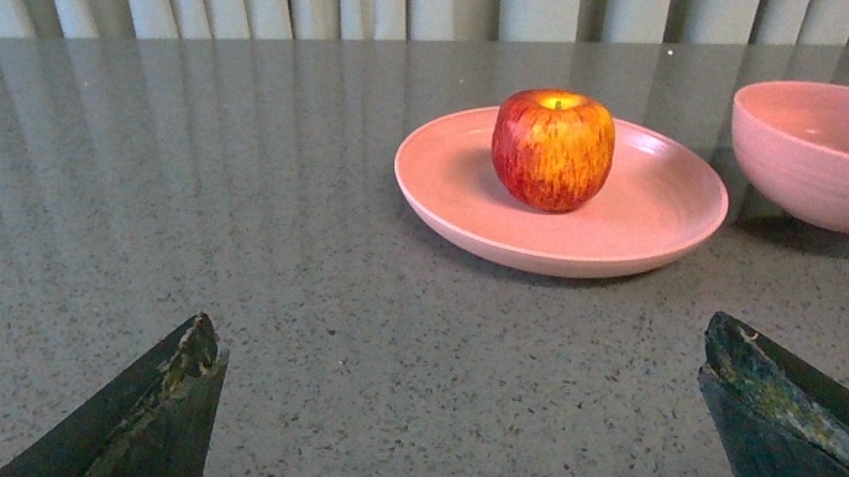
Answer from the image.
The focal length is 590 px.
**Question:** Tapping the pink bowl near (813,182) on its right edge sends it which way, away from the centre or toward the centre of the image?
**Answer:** Toward the centre

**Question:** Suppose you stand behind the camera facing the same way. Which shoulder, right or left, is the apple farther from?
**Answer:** Left

